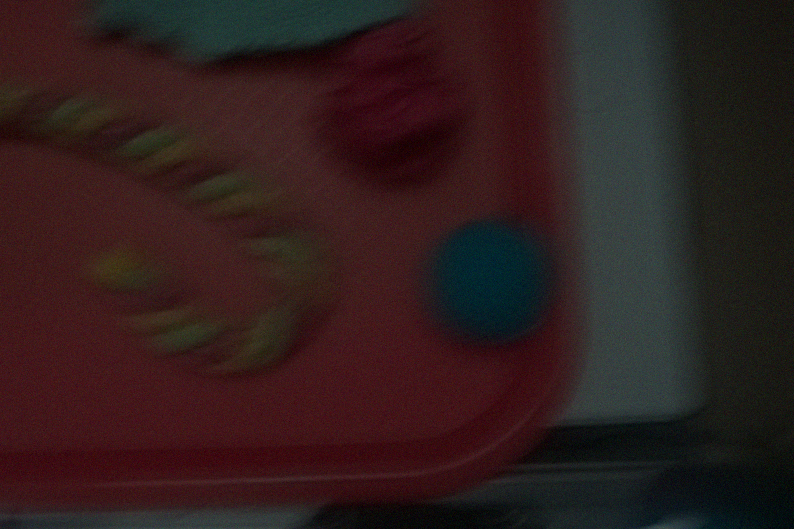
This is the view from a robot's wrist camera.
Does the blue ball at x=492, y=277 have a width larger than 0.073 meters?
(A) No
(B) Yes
A
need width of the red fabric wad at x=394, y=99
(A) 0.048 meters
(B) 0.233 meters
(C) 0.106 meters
A
